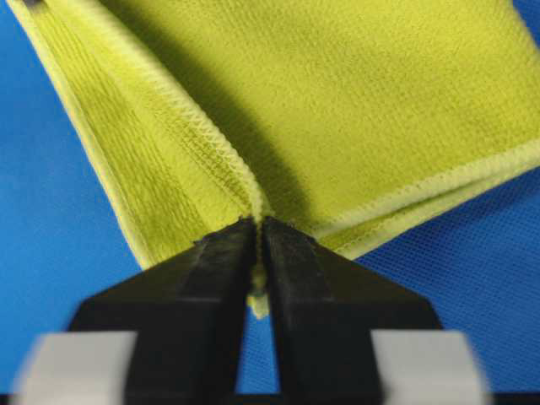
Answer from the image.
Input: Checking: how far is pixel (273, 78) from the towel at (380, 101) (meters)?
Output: 0.035 meters
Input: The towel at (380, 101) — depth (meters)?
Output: 0.172 meters
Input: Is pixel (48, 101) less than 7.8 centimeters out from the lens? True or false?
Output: false
